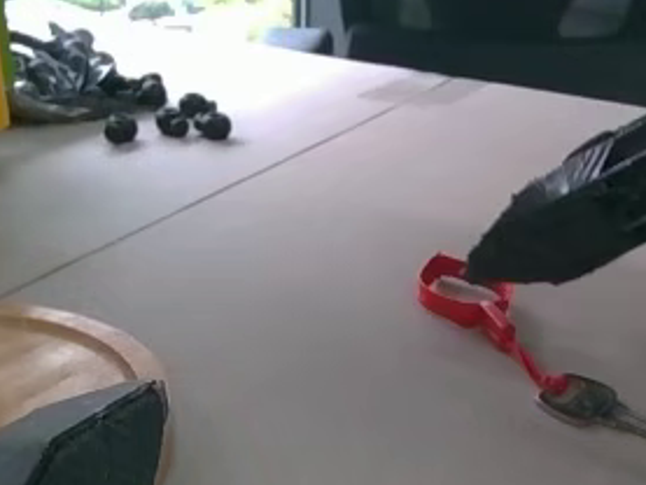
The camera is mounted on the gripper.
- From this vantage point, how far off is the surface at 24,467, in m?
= 0.073
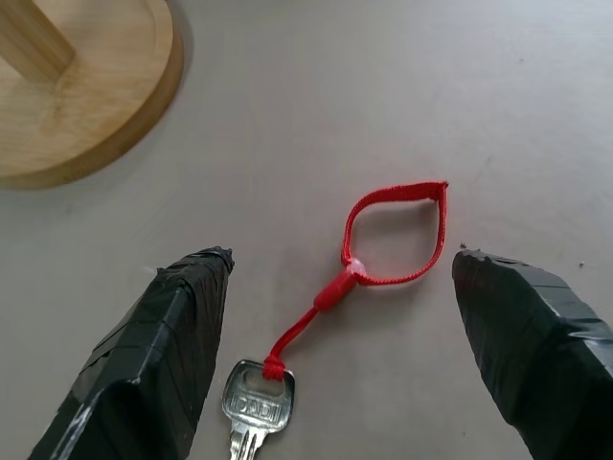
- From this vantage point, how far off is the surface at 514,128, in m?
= 0.156
